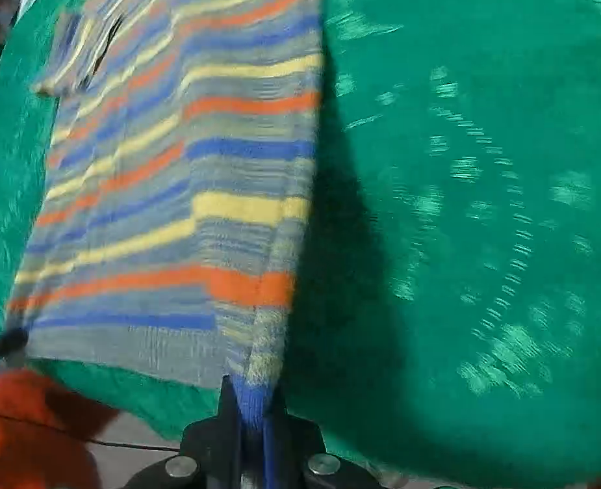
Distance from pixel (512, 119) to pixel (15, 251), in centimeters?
~62.6 centimeters
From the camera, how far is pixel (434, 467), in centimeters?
The depth is 14.2 centimeters.
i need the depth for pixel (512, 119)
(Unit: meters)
Depth: 0.135 meters.
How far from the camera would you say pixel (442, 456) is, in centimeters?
Pixel (442, 456) sits about 14.0 centimeters away.
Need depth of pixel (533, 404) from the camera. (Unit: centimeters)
Pixel (533, 404) sits about 12.3 centimeters away.
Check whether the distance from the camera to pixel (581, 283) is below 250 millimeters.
yes
